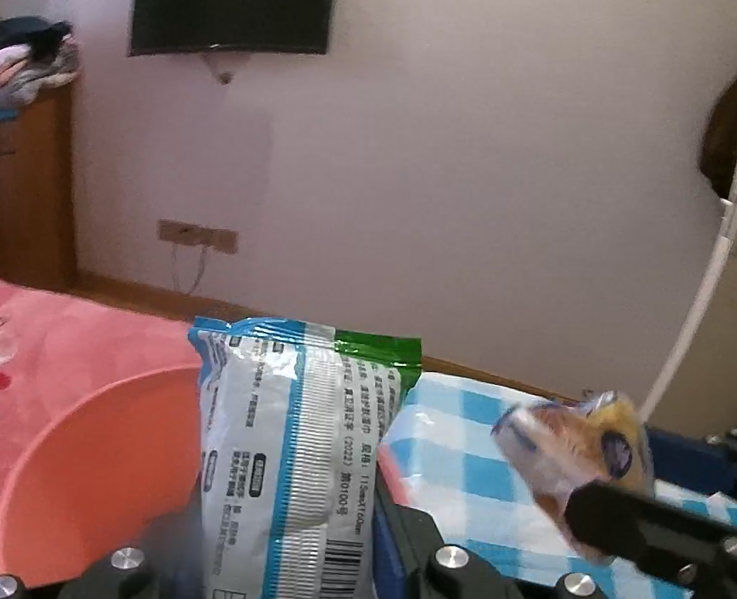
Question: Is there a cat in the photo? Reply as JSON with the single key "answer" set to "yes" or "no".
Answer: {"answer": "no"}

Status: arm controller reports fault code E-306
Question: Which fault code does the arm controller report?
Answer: The arm controller reports fault code E-306.

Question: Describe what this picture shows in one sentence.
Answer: A robot's grippers hold a blue, white and green packet and another shiny wrapped item in a room with a pink-covered surface, a blue and white checked cloth and a dark screen on the wall.

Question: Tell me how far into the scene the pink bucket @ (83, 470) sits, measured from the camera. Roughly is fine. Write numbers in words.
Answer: twenty-one centimetres

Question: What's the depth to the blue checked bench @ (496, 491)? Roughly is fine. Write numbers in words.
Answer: thirty-nine centimetres

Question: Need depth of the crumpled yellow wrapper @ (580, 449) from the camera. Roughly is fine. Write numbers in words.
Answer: twelve centimetres

